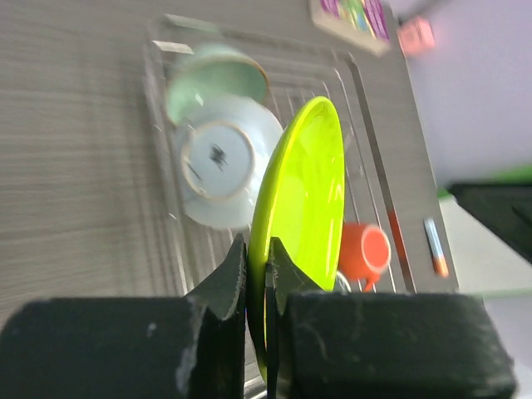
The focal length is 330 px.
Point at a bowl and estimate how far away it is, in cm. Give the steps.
Location: (226, 140)
Edges: (197, 222), (240, 97)
Apparent size = sqrt((240 - 197)**2 + (222 - 97)**2) = 132 px
True size ~ 14.4 cm
Distance from the camera = focal length * true size / apparent size = 330 * 14.4 / 132 = 36.0 cm
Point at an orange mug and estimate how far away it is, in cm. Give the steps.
Location: (364, 247)
Edges: (362, 278), (368, 224)
Apparent size = sqrt((368 - 362)**2 + (278 - 224)**2) = 54 px
True size ~ 6.6 cm
Distance from the camera = focal length * true size / apparent size = 330 * 6.6 / 54 = 40.3 cm
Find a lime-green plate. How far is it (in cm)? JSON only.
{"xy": [300, 201], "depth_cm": 21.0}
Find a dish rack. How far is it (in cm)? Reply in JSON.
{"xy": [303, 72], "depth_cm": 57.9}
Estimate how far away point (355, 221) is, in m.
0.574
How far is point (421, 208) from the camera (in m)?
0.697
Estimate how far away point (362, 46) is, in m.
0.697
